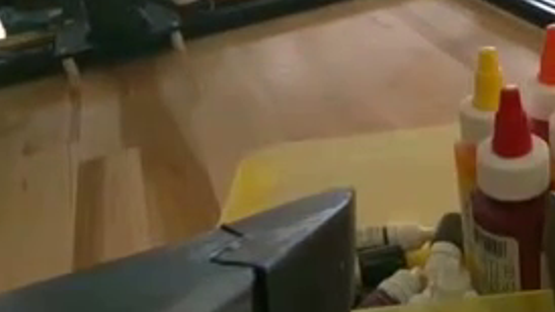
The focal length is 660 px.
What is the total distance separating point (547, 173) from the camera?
0.766 feet

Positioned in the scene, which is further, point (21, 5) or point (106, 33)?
point (106, 33)

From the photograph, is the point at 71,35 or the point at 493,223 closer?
the point at 493,223

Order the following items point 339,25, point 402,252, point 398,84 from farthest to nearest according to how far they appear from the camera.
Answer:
1. point 339,25
2. point 398,84
3. point 402,252

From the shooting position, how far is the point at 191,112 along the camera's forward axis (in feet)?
1.873

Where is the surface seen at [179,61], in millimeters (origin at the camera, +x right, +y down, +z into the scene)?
(-95, -95, 679)

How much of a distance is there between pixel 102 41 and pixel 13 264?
0.333 m

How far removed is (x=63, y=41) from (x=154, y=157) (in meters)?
0.269

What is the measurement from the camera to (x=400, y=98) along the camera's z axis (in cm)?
51.3

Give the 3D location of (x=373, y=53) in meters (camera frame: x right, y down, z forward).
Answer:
(0.090, -0.095, 0.602)

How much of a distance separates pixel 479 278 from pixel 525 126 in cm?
7.0

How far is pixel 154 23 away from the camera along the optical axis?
2.319 ft

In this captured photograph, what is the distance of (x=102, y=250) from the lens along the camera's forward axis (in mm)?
422

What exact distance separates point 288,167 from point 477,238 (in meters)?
0.119

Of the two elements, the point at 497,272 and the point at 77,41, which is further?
the point at 77,41

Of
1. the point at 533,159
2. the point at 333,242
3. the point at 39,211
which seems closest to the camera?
the point at 333,242

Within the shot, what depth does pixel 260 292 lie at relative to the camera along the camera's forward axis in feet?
0.217

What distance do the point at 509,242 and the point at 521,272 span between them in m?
0.013

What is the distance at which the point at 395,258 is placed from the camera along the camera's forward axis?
326 millimetres

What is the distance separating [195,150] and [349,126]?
116 mm

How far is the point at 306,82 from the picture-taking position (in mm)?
577

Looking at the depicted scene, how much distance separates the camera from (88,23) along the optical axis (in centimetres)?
71.3

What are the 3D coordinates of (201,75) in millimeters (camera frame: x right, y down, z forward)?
(-68, -76, 634)
